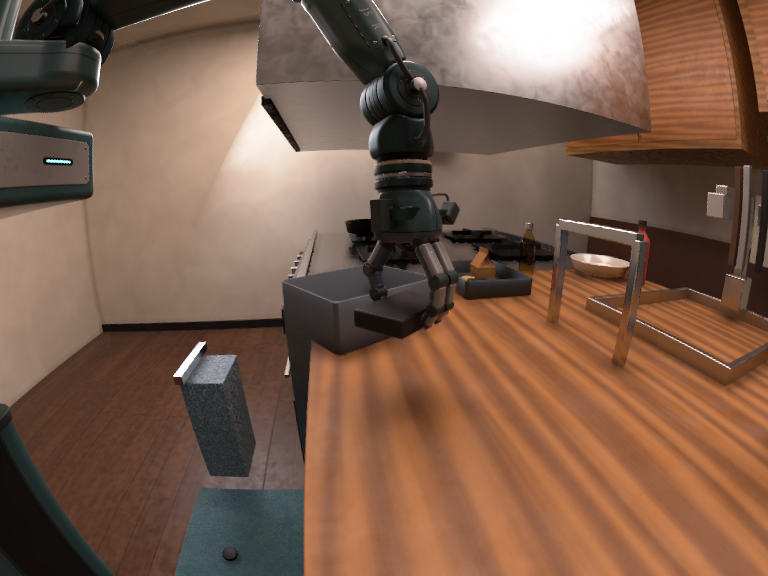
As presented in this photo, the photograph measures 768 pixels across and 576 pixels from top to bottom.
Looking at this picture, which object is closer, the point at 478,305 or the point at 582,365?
the point at 582,365

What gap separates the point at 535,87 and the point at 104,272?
3.655 meters

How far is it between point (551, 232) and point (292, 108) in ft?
9.840

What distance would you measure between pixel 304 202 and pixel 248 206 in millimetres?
484

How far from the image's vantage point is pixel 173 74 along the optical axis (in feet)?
7.561

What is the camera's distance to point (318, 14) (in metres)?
0.271

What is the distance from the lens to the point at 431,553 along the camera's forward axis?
19.6cm

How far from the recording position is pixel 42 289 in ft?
6.132

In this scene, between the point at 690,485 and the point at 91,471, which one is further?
the point at 91,471

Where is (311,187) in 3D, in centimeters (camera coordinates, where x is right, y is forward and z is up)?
(-60.6, 280.3, 83.9)

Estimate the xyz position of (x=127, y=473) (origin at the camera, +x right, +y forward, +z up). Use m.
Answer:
(-1.206, 1.173, -0.872)

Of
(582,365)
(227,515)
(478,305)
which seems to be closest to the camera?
(582,365)

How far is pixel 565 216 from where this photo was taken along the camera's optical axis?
3.247m

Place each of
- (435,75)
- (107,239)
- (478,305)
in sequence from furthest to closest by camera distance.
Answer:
1. (107,239)
2. (435,75)
3. (478,305)

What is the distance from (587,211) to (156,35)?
15.226ft

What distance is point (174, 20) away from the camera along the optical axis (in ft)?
6.407

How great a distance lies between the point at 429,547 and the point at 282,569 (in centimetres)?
106.9

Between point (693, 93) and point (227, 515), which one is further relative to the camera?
point (693, 93)

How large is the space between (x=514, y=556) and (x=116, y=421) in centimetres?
220.7

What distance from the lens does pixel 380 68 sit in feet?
0.969

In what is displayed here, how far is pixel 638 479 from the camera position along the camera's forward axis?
0.752 ft

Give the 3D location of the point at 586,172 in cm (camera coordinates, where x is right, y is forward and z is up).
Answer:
(215.3, 315.9, 122.8)

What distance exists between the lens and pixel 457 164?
2943 millimetres
